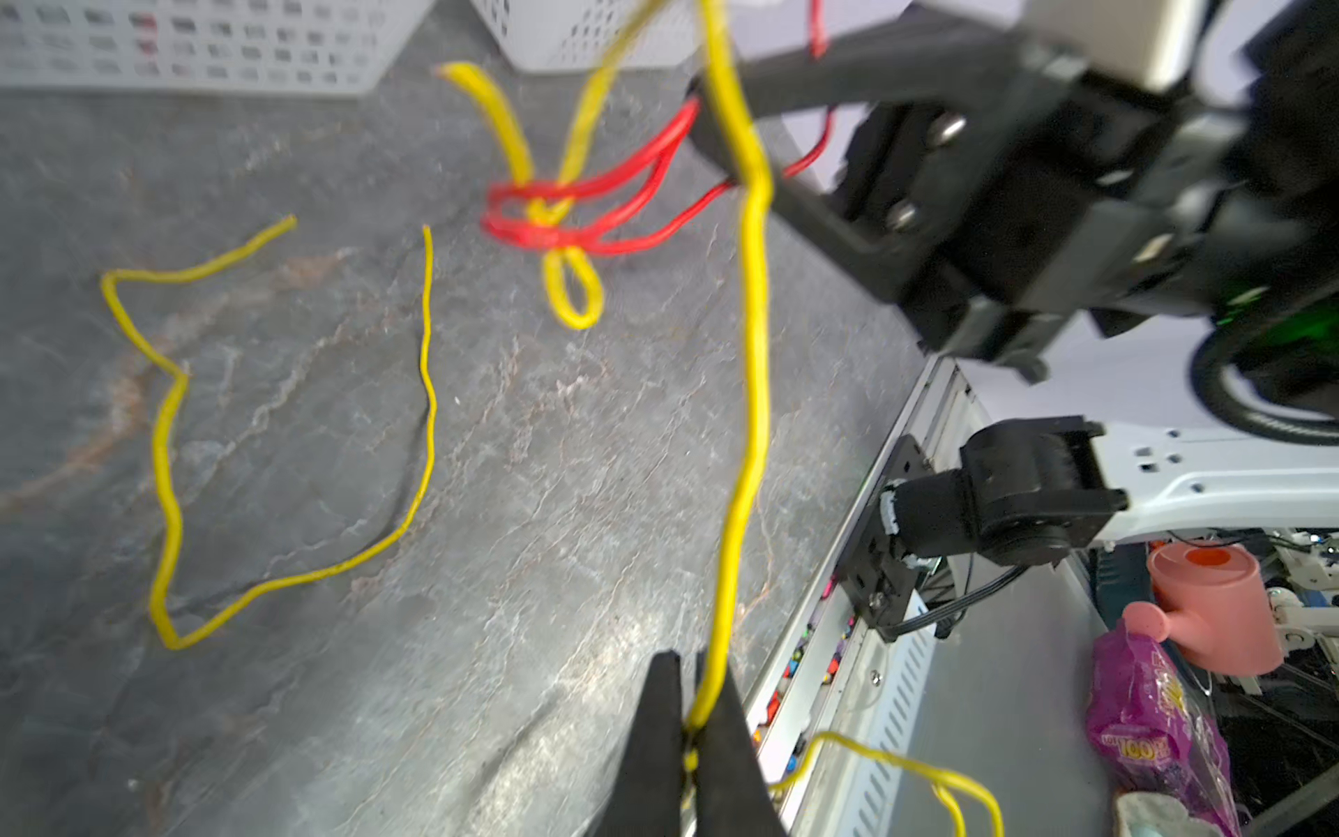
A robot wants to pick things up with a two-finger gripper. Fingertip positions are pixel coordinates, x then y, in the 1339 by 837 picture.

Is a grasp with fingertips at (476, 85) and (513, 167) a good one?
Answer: No

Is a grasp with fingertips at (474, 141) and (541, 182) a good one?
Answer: Yes

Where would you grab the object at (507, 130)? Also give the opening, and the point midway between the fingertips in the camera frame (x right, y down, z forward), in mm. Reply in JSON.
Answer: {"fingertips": [[475, 139], [527, 138]], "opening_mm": 36, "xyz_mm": [-110, -158, 292]}

